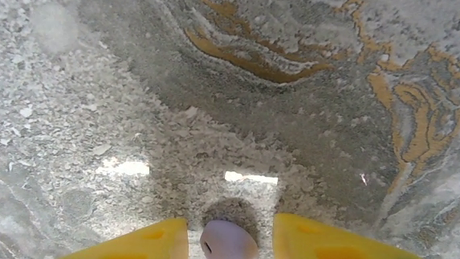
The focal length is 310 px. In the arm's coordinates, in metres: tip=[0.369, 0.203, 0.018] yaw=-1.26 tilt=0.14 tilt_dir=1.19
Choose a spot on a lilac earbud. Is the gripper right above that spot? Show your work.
Lilac earbud: at (228, 248)
Where the gripper would land: (230, 230)
Offset right in the picture ~ 0.001 m
Offset up in the picture ~ -0.001 m
Picture right, in the arm's axes = (cos(yaw), sin(yaw)) = (cos(-1.26), sin(-1.26)) = (0.306, -0.952)
Picture up, in the arm's axes = (-sin(yaw), cos(yaw)) = (0.952, 0.306)
Move = offset right * picture right + offset up * picture up = 0.001 * (0.306, -0.952) + (-0.001) * (0.952, 0.306) = (-0.001, -0.001) m
Target = tip + move = (0.369, 0.203) + (-0.001, -0.001) = (0.368, 0.202) m
Distance to move = sqrt((-0.001)**2 + (-0.001)**2) = 0.001 m
Lined up (within 0.02 m)? 0.001 < 0.02, so yes
